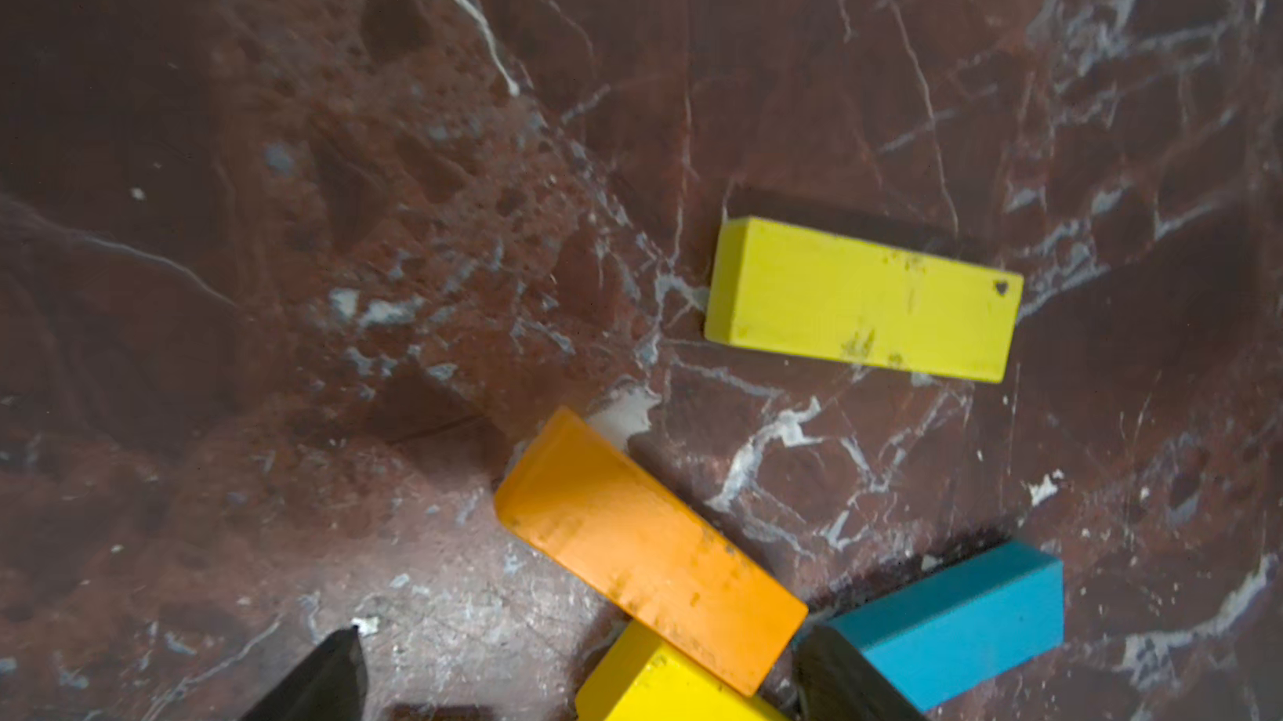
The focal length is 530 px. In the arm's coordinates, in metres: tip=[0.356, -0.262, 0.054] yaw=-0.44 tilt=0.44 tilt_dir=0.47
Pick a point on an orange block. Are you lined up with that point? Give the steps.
Orange block: pixel (582, 505)
Spot straight below the gripper: (547, 570)
Error right in the picture ≈ 0.008 m
Error up in the picture ≈ 0.015 m
Picture right, in the arm's axes = (cos(yaw), sin(yaw)) = (cos(-0.44), sin(-0.44)) = (0.905, -0.426)
Picture up, in the arm's axes = (-sin(yaw), cos(yaw)) = (0.426, 0.905)
Move = error right · picture right + error up · picture up = 0.008 · (0.905, -0.426) + 0.015 · (0.426, 0.905) = (0.014, 0.010) m
Goal = tip + move = (0.356, -0.262) + (0.014, 0.010) = (0.370, -0.252) m
Length of the move = √(0.014² + 0.010²) = 0.017 m
Lined up (within 0.02 m)? 0.017 < 0.02, so yes
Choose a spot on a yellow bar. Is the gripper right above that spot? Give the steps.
Yellow bar: pixel (813, 292)
Spot straight below the gripper: (547, 570)
Error right in the picture ≈ 0.066 m
Error up in the picture ≈ 0.061 m
Picture right, in the arm's axes = (cos(yaw), sin(yaw)) = (cos(-0.44), sin(-0.44)) = (0.905, -0.426)
Picture up, in the arm's axes = (-sin(yaw), cos(yaw)) = (0.426, 0.905)
Move = error right · picture right + error up · picture up = 0.066 · (0.905, -0.426) + 0.061 · (0.426, 0.905) = (0.086, 0.027) m
Goal = tip + move = (0.356, -0.262) + (0.086, 0.027) = (0.442, -0.235) m
Length of the move = √(0.086² + 0.027²) = 0.090 m
Lined up (within 0.02 m)? 0.090 ≥ 0.02, so no
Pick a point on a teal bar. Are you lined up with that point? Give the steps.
Teal bar: pixel (974, 619)
Spot straight below the gripper: (547, 570)
Error right in the picture ≈ 0.131 m
Error up in the picture ≈ -0.032 m
Picture right, in the arm's axes = (cos(yaw), sin(yaw)) = (cos(-0.44), sin(-0.44)) = (0.905, -0.426)
Picture up, in the arm's axes = (-sin(yaw), cos(yaw)) = (0.426, 0.905)
Move = error right · picture right + error up · picture up = 0.131 · (0.905, -0.426) + (-0.032) · (0.426, 0.905) = (0.105, -0.085) m
Goal = tip + move = (0.356, -0.262) + (0.105, -0.085) = (0.461, -0.347) m
Length of the move = √(0.105² + (-0.085)²) = 0.135 m
Lined up (within 0.02 m)? 0.135 ≥ 0.02, so no
